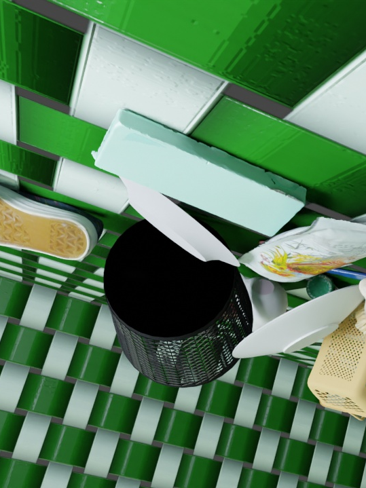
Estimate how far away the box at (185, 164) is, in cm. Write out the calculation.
Opposite edges: (105, 133), (293, 216)
True size ~ 19.7 cm
Apparent size = sqrt((293 - 105)**2 + (216 - 133)**2) = 206 px
Focal length ~ 620 px
Distance from the camera = focal length * true size / apparent size = 620 * 19.7 / 206 = 59.3 cm
